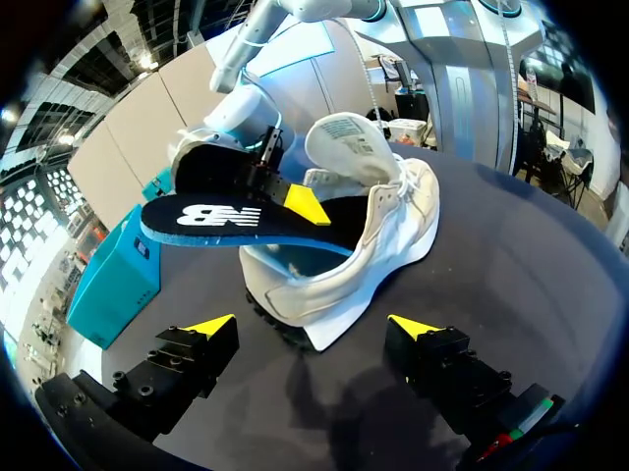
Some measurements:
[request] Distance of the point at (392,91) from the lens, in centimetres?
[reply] Approx. 211.3 centimetres.
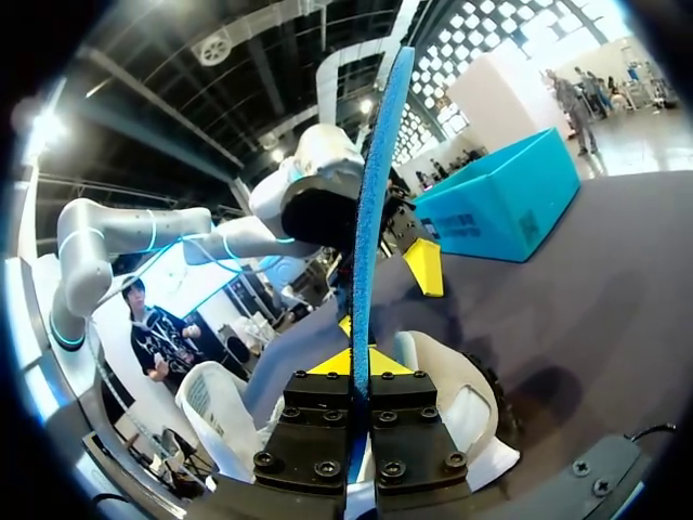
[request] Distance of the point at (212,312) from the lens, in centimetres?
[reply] Approx. 295.2 centimetres.
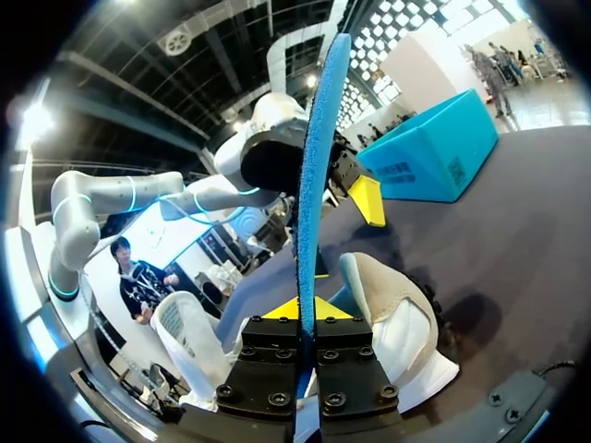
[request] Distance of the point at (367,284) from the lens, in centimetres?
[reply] Approx. 10.9 centimetres.
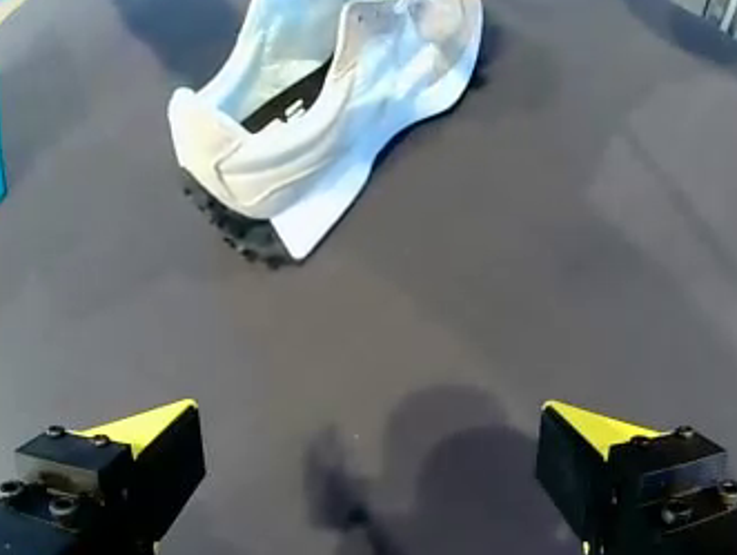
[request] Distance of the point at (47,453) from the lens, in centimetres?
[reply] Approx. 6.6 centimetres.
